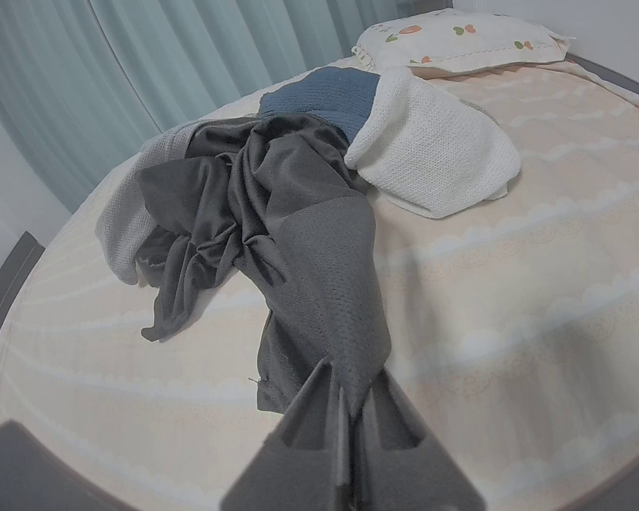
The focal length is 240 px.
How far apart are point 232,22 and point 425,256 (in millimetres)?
1429

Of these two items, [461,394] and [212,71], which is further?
[212,71]

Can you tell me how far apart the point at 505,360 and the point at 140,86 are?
5.892ft

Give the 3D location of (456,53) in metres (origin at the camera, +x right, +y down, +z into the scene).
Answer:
(0.225, -0.335, 0.287)

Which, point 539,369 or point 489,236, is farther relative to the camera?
point 489,236

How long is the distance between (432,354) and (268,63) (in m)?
1.425

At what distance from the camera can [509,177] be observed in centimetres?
12.3

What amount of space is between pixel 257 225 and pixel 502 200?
157mm

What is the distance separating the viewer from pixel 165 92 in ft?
3.602

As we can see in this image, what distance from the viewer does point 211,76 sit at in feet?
3.470

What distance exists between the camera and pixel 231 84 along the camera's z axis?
3.617 feet

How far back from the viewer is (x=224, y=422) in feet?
0.348

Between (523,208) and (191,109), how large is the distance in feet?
5.305

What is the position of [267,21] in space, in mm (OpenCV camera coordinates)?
(-287, -1113, 862)

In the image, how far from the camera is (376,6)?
83.8cm

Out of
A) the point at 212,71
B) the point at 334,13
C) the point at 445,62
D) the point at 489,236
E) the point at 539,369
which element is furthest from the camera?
the point at 212,71

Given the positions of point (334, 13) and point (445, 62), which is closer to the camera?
point (445, 62)

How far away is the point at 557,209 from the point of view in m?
0.103

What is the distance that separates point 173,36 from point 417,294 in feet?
5.204

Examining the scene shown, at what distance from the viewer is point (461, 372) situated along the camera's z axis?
3.23 inches

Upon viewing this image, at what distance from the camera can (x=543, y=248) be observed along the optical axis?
0.095m

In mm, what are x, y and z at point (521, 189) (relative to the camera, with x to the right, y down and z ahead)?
(127, -39, 120)

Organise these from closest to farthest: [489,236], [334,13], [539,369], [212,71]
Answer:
[539,369]
[489,236]
[334,13]
[212,71]
